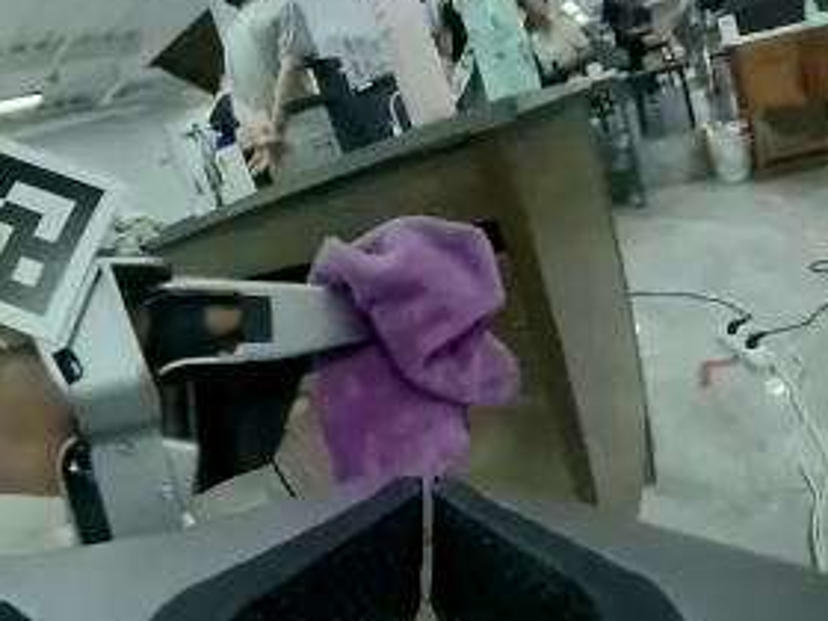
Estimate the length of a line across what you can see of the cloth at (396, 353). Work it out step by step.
Real span ~ 8.6 cm
Edge pixels: (318, 367), (495, 336)
Span in the image = sqrt((495 - 318)**2 + (367 - 336)**2) = 180 px
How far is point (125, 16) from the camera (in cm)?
340.7
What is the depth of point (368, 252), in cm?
19.8
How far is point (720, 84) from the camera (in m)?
2.407
